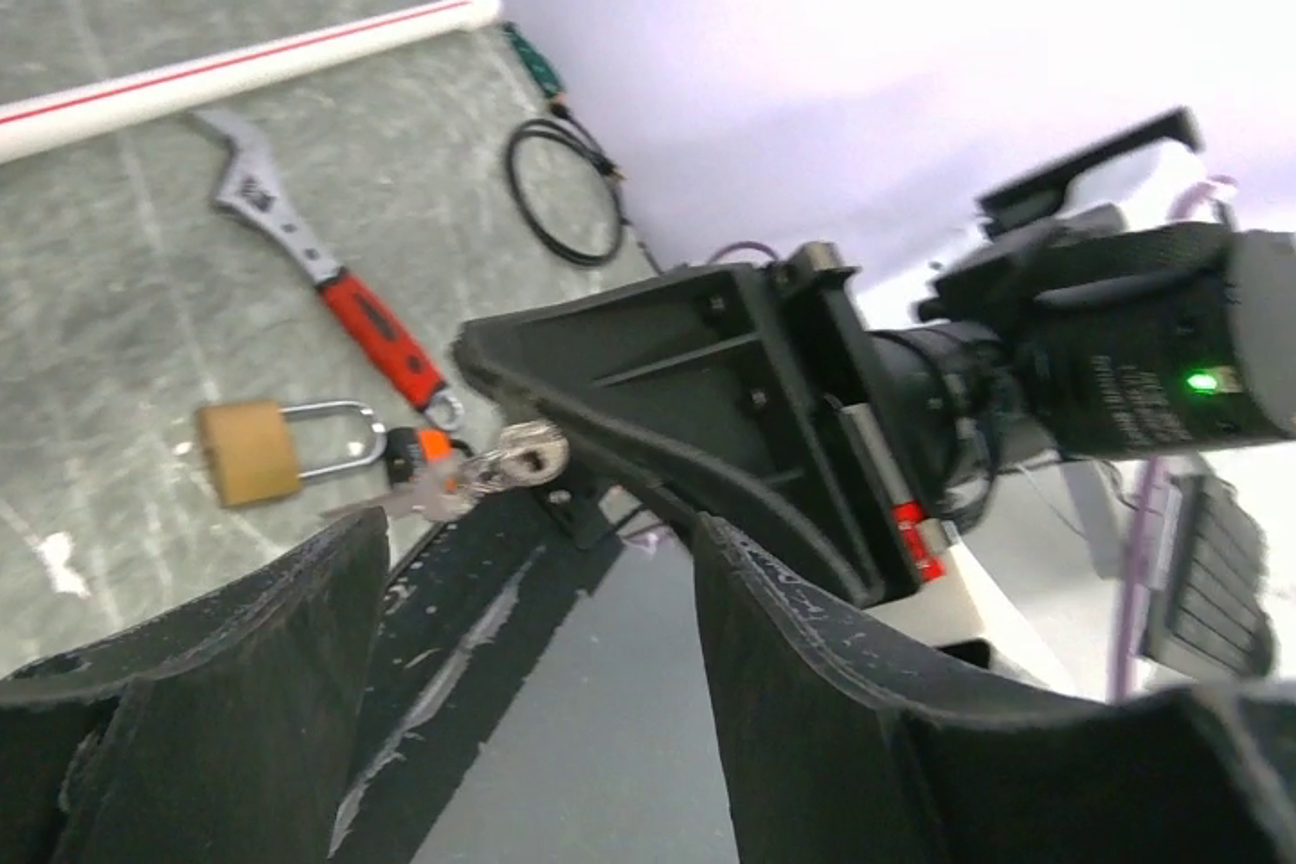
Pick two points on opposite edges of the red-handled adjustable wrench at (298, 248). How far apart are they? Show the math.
True span ≈ 22.8 cm
Edges: (196, 111), (417, 409)
Apparent span = √((417 − 196)² + (409 − 111)²) = 371 px
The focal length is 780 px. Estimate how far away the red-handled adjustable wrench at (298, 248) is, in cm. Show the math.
Depth = focal length × true span / apparent span = 780 × 22.8 / 371 = 47.9 cm
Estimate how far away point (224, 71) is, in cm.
48.0
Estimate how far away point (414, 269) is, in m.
0.577
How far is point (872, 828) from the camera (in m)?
0.064
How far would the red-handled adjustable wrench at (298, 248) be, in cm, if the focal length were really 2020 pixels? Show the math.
Depth = focal length × true span / apparent span = 2020 × 22.8 / 371 = 124.1 cm
